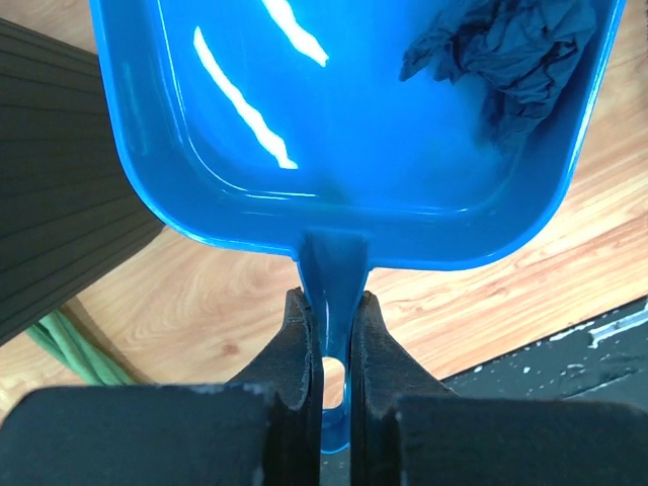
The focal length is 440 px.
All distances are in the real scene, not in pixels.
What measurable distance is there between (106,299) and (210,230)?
0.363m

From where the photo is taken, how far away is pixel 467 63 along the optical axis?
0.356ft

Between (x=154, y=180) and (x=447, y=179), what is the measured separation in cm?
8.2

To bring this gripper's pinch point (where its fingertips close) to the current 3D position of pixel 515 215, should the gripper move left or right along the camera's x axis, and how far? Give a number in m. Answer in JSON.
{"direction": "right", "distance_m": 0.047}

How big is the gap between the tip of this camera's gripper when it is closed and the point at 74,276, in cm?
18.9

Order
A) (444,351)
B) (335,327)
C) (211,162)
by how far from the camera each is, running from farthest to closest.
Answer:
(444,351), (211,162), (335,327)

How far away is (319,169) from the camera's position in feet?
0.428

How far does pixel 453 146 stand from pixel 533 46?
31mm

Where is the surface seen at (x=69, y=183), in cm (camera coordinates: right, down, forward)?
(-13.3, -3.1, 23.3)

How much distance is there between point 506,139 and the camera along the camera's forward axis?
0.385 ft

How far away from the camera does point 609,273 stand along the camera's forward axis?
1.196 feet

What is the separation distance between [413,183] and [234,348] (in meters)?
0.345

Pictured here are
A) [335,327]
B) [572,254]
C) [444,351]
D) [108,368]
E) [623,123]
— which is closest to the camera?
[335,327]

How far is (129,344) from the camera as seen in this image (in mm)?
444

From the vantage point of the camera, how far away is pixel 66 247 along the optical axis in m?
0.237

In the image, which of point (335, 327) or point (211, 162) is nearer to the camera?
point (335, 327)

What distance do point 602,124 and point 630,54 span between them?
53mm

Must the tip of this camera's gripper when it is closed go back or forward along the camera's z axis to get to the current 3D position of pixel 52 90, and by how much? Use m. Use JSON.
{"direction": "forward", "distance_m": 0.094}

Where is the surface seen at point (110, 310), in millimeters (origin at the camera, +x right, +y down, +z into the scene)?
(-209, 66, 436)

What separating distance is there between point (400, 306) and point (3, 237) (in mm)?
299

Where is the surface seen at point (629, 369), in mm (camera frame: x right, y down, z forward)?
(277, 114, 379)

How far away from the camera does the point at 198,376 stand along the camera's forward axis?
443 mm

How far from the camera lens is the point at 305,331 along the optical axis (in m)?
0.101

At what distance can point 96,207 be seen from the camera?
0.857 ft

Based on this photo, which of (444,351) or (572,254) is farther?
(444,351)

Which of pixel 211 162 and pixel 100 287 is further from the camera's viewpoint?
pixel 100 287

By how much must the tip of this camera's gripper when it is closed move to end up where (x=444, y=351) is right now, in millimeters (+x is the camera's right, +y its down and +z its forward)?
(108, 83, 254)
